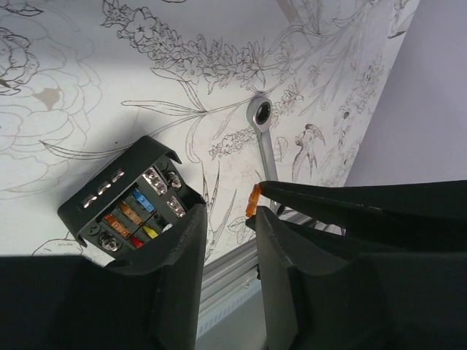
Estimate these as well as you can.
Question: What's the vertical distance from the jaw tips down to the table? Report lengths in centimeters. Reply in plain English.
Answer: I'd estimate 10.8 centimeters.

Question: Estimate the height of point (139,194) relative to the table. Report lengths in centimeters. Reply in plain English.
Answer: Its height is 3.0 centimeters.

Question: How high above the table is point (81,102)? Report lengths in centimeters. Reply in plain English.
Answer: It's 0.0 centimeters up.

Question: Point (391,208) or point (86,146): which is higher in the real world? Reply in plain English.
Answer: It's point (391,208).

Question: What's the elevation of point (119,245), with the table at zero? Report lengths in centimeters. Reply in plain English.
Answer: Its height is 2.2 centimeters.

